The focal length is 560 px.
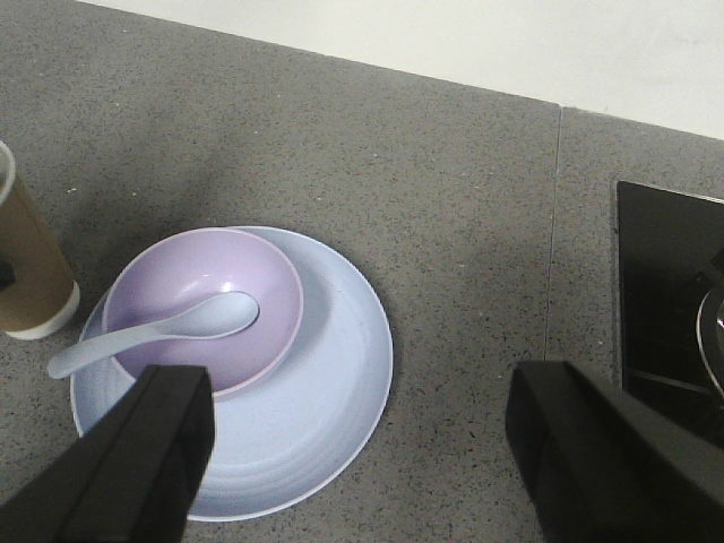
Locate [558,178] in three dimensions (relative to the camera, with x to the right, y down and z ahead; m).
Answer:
(0.193, -0.075, 0.561)

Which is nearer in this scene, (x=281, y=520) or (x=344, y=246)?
(x=281, y=520)

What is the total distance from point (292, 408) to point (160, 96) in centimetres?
36.9

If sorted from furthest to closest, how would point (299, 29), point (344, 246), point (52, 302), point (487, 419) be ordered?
point (299, 29) → point (344, 246) → point (487, 419) → point (52, 302)

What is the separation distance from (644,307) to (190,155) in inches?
16.98

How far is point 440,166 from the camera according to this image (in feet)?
1.830

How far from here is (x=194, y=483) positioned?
0.102 metres

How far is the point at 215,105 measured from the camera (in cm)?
58.5

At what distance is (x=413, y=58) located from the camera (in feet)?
2.050

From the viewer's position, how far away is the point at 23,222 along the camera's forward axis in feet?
1.062

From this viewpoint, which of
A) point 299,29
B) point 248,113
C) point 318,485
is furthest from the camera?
point 299,29

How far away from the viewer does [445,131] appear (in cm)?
58.8

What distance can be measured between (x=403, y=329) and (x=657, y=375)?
20.0 centimetres

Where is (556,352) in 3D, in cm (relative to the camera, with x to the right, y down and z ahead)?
(15.3, 7.9, 45.0)

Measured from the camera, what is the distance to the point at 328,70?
2.069ft

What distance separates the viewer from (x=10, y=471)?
0.371m

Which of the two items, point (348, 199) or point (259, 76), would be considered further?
point (259, 76)

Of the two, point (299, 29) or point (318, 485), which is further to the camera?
point (299, 29)

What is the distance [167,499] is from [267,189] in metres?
0.454

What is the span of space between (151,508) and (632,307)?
0.473 meters

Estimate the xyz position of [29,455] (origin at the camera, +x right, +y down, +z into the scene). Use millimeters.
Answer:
(-224, 135, 377)

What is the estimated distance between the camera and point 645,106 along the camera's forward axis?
60.5 centimetres

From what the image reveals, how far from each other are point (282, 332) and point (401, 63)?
36.5 centimetres
